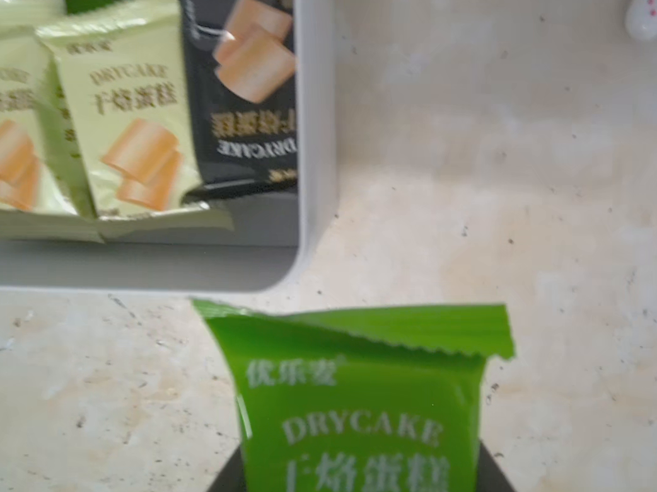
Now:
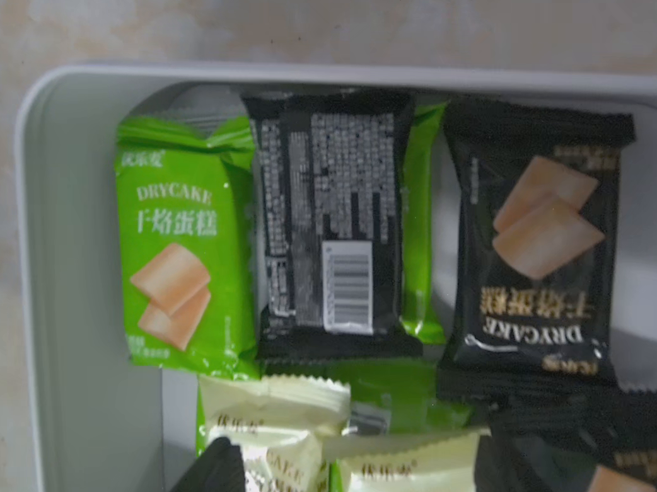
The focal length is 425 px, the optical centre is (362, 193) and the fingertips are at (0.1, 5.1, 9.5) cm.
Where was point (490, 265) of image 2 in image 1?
out of view
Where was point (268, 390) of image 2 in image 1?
out of view
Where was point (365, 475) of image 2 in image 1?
[73, 54]
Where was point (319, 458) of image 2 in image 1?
[44, 63]
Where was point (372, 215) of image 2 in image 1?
out of view
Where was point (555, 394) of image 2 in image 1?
out of view
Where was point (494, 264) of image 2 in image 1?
out of view
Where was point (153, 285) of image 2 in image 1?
out of view
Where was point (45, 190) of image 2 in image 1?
out of view
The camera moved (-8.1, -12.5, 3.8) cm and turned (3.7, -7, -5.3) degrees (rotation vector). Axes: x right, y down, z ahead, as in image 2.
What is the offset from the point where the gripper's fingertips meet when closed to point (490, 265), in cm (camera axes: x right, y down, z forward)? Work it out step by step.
Same point in image 1: out of view, so can't triangulate
Depth ≈ 12.7 cm
Right of the camera ≈ 3.8 cm
Down from the camera ≈ 2.0 cm
From the fingertips = (right, down, depth) - fingertips = (3.8, 2.0, 12.7) - (0.1, 5.1, 9.5) = (3.7, -3.1, 3.2) cm
Between the fingers? no
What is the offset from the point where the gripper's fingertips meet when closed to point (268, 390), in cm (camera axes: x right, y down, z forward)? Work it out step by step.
Same point in image 1: out of view, so can't triangulate
Depth ≈ 14.1 cm
Right of the camera ≈ -3.1 cm
Down from the camera ≈ 6.1 cm
From the fingertips = (right, down, depth) - fingertips = (-3.1, 6.1, 14.1) - (0.1, 5.1, 9.5) = (-3.2, 1.0, 4.6) cm
Between the fingers? no
